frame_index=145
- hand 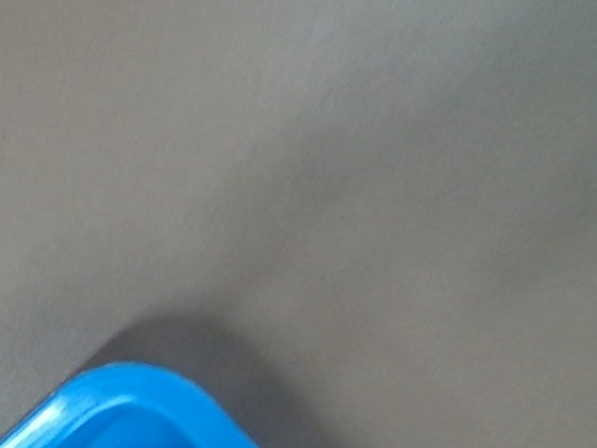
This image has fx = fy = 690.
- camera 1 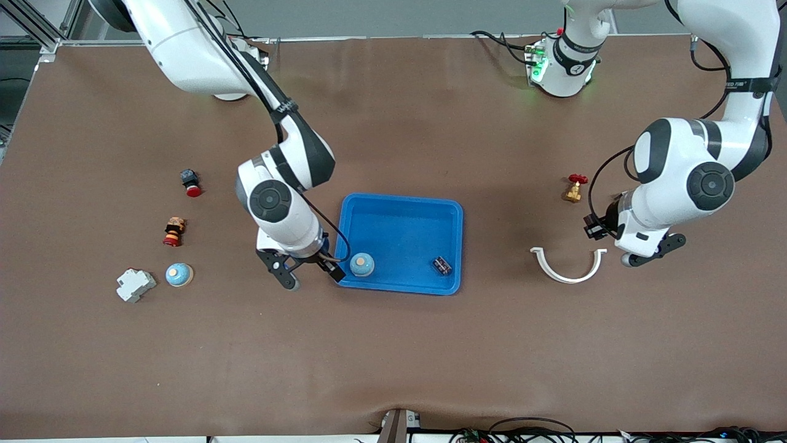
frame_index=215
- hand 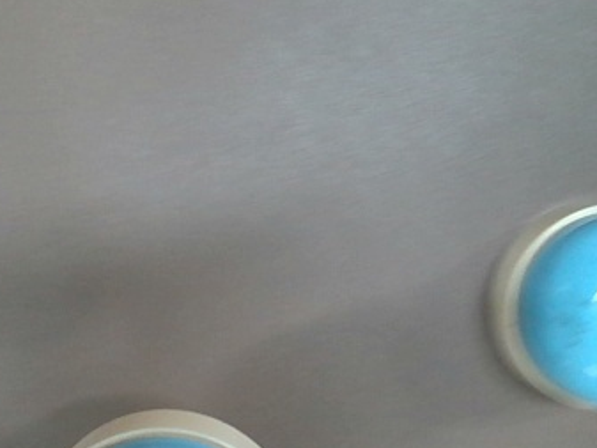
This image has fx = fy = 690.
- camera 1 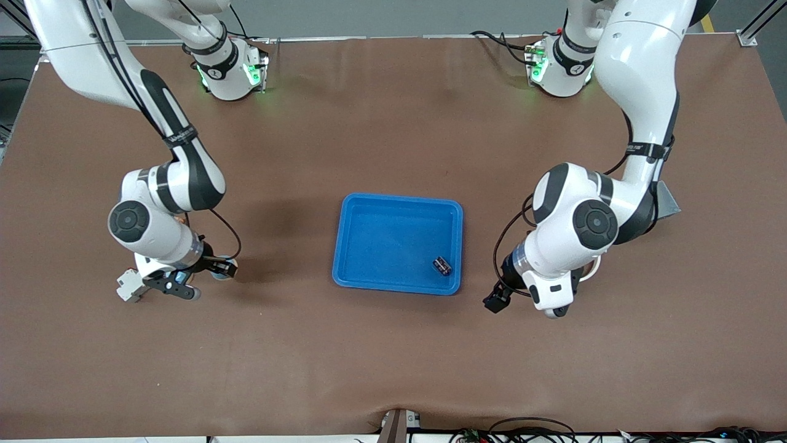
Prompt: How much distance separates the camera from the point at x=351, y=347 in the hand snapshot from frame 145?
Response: about 0.252 m

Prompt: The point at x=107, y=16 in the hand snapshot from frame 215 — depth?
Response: about 0.209 m

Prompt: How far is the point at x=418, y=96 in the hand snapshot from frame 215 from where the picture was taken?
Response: about 0.222 m

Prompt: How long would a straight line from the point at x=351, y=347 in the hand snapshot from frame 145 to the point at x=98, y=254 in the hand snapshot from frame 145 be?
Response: about 0.099 m

